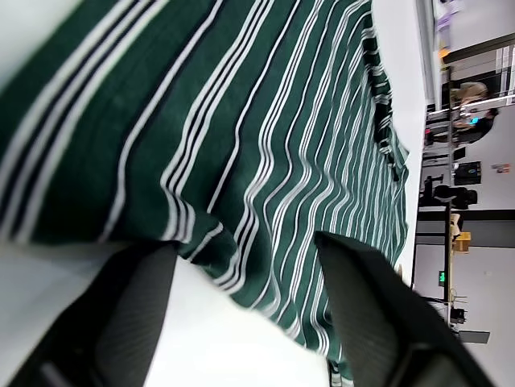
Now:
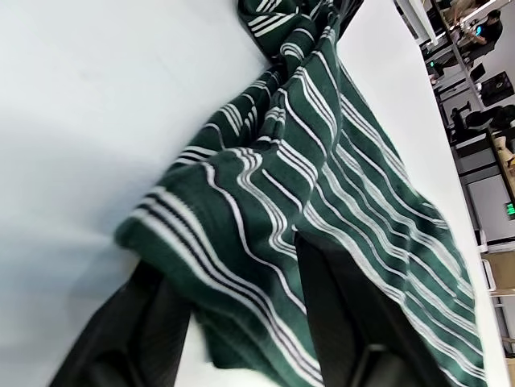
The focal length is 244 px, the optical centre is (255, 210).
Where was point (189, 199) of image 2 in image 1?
moved
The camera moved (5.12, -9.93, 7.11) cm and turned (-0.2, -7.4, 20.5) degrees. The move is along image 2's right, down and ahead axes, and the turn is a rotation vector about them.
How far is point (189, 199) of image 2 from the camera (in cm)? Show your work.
Match in image 1: it moved, so can't triangulate
Depth ≈ 8.6 cm
